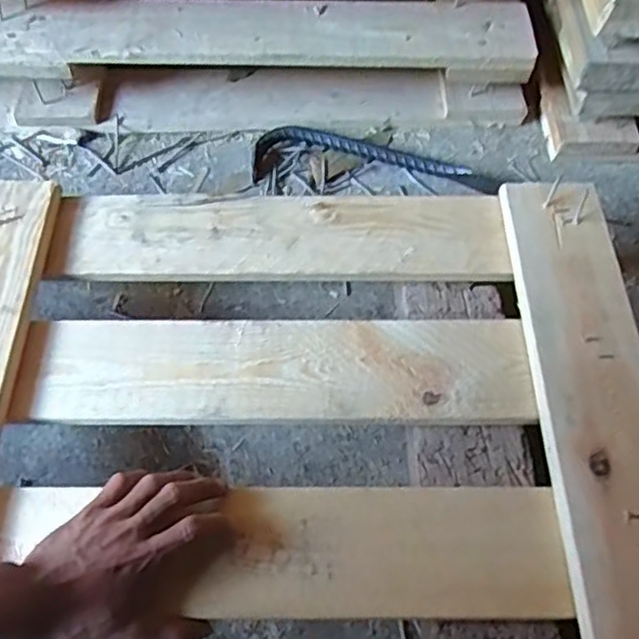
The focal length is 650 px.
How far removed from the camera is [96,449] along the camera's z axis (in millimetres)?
633

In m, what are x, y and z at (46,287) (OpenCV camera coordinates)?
(-0.304, -0.036, 0.728)

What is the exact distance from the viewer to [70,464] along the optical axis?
24.64 inches

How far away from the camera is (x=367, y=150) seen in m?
0.82

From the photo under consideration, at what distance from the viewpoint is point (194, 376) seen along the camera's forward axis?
572 mm

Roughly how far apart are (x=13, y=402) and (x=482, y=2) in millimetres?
730

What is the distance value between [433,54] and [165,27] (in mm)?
330

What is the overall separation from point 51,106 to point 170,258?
14.25 inches

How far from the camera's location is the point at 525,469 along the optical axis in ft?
1.82

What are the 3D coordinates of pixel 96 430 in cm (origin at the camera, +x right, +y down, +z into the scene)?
(-21.9, 10.9, 64.1)

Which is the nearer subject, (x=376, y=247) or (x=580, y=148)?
(x=376, y=247)

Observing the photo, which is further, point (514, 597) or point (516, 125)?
point (516, 125)

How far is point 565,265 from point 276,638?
423 millimetres

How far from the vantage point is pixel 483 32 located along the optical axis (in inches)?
31.63

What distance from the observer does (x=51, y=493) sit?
0.53 m

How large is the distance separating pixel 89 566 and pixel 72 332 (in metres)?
0.22

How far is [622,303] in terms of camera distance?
1.951ft

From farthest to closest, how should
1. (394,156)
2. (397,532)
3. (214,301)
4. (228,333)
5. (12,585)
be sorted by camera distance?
(394,156)
(214,301)
(228,333)
(397,532)
(12,585)

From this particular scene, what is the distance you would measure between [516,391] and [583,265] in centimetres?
14.6

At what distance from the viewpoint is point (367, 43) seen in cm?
77.7

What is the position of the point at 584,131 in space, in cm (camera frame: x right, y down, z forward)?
(33.0, -23.5, 81.5)

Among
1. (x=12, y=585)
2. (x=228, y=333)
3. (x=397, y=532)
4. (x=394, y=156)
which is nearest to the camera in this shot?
(x=12, y=585)

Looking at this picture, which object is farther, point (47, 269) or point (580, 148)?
point (580, 148)
